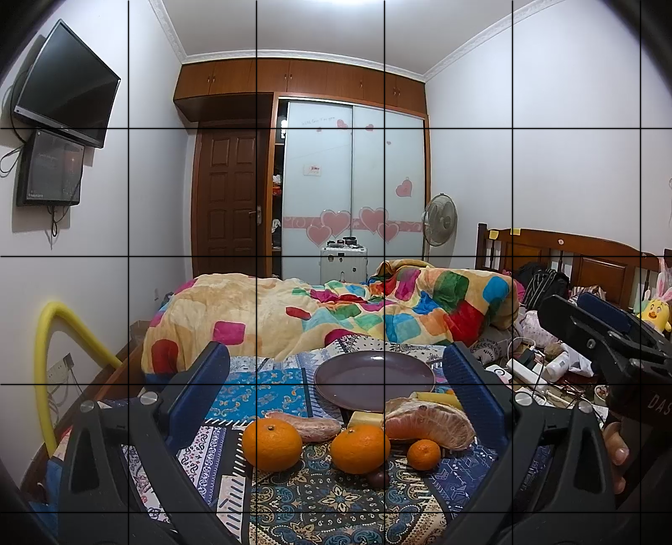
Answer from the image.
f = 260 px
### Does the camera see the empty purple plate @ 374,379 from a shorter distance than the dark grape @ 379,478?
no

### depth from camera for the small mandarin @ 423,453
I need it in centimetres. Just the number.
20.6

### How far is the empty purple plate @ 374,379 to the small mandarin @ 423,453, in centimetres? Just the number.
20.0

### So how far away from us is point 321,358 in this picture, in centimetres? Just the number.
58.5

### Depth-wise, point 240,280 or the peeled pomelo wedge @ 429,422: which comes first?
peeled pomelo wedge @ 429,422

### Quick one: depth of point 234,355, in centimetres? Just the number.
59.1

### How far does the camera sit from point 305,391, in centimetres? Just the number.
38.0

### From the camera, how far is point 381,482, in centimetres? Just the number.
18.7

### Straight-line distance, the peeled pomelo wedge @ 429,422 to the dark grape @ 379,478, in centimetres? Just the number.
8.4

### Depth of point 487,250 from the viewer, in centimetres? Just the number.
166.6

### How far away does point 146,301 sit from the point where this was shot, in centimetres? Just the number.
159.9

